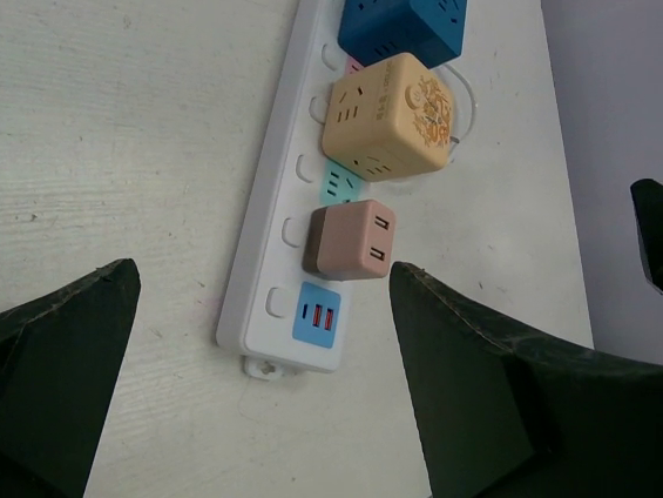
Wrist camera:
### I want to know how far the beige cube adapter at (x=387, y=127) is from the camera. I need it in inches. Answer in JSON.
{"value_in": 9.9}

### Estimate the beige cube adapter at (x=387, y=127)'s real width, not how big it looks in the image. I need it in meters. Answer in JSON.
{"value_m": 0.080}

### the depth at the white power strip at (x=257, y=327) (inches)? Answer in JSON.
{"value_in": 9.8}

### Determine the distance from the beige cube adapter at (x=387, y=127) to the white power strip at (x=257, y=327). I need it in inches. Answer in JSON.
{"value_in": 5.1}

